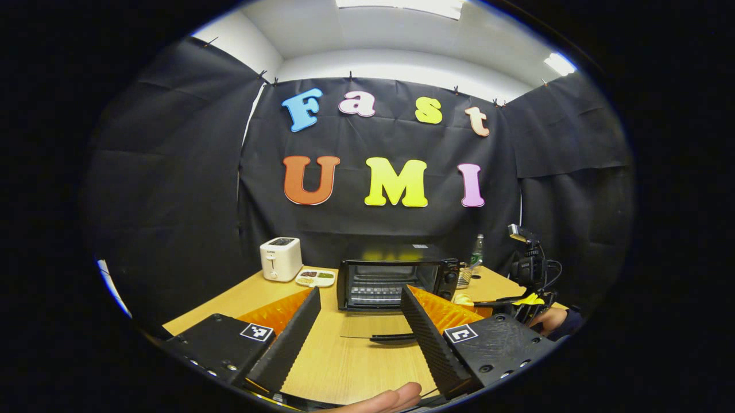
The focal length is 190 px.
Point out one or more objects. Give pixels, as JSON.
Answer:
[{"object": "desk", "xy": [344, 367]}]

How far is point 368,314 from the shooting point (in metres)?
0.43

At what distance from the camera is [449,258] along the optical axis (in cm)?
43.9

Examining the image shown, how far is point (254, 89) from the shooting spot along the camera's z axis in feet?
2.58

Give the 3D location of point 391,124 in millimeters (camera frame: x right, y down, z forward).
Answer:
(158, -573, 968)

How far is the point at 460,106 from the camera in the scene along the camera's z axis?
0.95 m

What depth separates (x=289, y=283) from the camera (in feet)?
1.92

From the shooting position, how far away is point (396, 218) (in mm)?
916

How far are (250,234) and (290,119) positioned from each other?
0.83 m

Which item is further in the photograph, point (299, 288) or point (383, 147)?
point (383, 147)

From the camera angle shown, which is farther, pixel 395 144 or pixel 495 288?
pixel 395 144

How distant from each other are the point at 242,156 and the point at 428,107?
1207 mm

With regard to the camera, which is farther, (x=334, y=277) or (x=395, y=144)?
(x=395, y=144)

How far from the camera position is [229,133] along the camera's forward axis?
2.316 feet

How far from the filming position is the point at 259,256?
86.5 centimetres

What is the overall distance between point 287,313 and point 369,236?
32.27 inches

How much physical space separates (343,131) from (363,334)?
106.6 cm

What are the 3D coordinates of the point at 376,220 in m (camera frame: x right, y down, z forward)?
(0.062, 0.059, 0.916)
